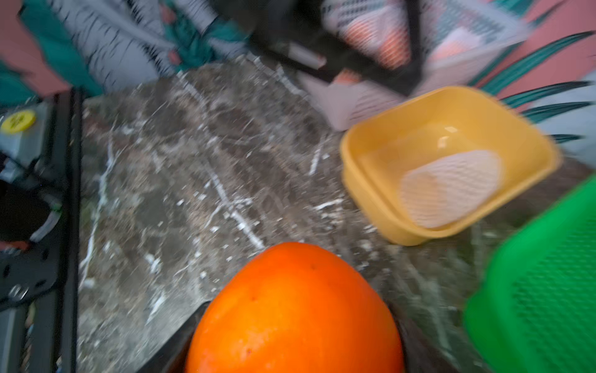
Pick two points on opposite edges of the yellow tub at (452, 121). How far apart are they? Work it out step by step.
Actual span ≈ 24.6 cm
Edges: (360, 207), (514, 112)
Span in pixels = √((514 - 360)² + (207 - 112)²) = 181 px
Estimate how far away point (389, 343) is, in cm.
7.1
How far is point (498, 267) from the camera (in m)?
0.157
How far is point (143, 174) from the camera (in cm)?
32.9
